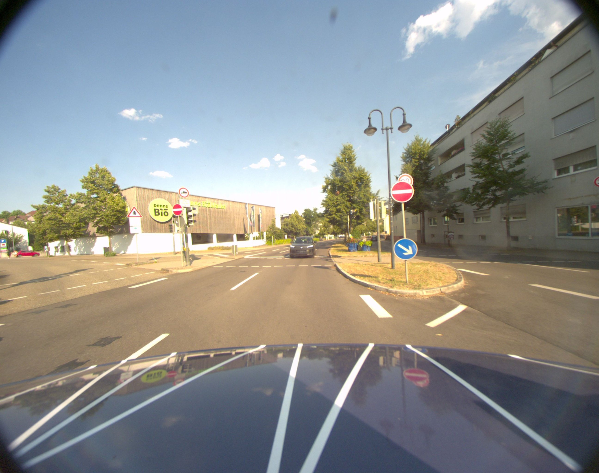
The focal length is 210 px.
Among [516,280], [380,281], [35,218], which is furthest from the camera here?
[35,218]

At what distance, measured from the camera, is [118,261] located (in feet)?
62.0

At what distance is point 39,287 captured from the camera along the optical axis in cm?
820

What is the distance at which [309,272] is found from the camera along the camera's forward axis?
984cm

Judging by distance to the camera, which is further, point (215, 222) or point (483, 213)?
point (215, 222)

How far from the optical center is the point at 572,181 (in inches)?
525

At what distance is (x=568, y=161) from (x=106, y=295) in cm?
2530

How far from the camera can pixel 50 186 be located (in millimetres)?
27187

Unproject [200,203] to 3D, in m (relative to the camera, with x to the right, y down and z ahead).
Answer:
(-15.40, -5.41, 32.50)

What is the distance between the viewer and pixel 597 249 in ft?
40.1

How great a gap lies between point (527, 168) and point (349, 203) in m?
14.3

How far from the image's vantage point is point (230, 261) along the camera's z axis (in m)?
15.1

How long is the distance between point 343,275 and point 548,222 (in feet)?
56.9

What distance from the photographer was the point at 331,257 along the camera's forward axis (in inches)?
616

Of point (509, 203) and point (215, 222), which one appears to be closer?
point (509, 203)

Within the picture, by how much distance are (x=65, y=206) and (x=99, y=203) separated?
11.8 m

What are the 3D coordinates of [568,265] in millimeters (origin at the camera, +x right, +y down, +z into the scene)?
(12482, 1246, 9806)

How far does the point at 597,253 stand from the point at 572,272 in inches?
315

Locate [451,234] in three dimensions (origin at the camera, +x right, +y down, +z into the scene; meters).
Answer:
(16.60, -0.45, 23.08)

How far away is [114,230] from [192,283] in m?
28.0

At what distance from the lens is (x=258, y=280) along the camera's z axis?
8348mm

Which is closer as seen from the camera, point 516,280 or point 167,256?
point 516,280

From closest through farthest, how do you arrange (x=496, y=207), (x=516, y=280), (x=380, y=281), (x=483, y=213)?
(x=380, y=281) < (x=516, y=280) < (x=496, y=207) < (x=483, y=213)
